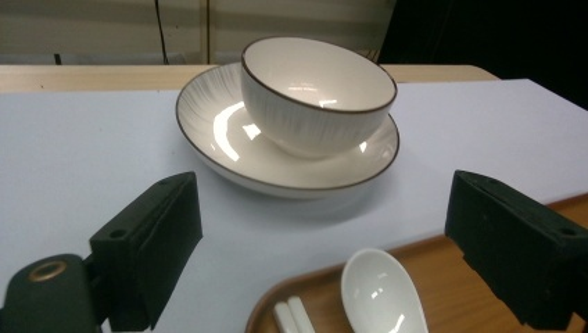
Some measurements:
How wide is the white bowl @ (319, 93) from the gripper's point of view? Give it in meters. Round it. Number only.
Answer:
0.10
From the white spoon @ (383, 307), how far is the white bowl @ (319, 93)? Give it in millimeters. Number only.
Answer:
179
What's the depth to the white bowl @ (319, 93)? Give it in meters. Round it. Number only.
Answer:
0.27
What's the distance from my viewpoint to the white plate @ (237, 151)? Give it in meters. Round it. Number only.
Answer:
0.24
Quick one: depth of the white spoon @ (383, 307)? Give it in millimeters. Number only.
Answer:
148
